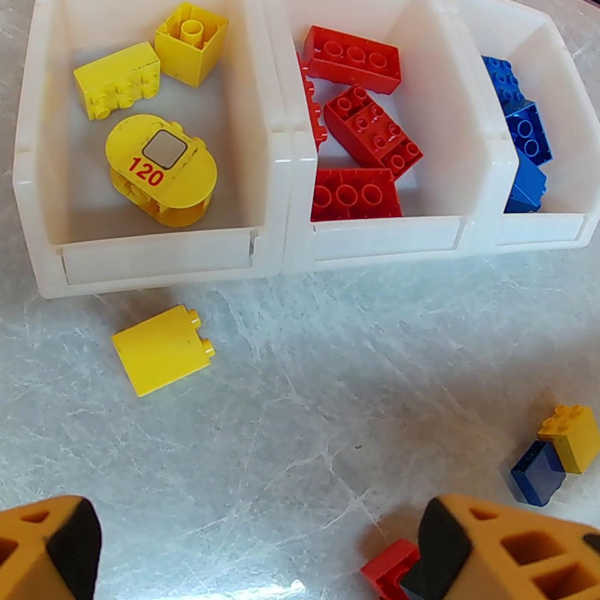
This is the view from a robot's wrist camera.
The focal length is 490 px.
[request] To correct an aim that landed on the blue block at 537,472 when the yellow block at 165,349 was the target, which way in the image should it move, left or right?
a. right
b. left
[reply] b. left
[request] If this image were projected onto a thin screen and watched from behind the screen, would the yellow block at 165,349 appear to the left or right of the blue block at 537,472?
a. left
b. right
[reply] b. right
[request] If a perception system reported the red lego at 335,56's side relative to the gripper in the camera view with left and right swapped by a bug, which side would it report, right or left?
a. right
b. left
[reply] b. left
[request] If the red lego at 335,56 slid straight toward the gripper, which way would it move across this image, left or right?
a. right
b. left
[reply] b. left
